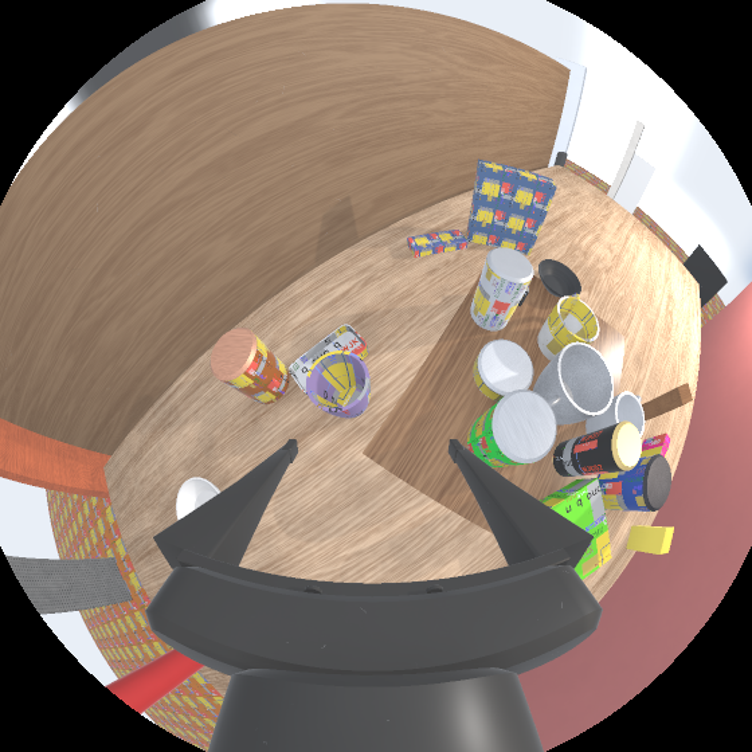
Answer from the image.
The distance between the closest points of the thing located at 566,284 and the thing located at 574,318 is 1.6 centimeters.
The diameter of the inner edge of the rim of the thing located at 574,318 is 7.0 centimeters.
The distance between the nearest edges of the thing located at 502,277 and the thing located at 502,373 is 3.0 centimeters.
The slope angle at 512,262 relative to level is 0 deg.
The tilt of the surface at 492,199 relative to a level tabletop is 90 deg.
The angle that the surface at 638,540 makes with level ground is 90 deg.
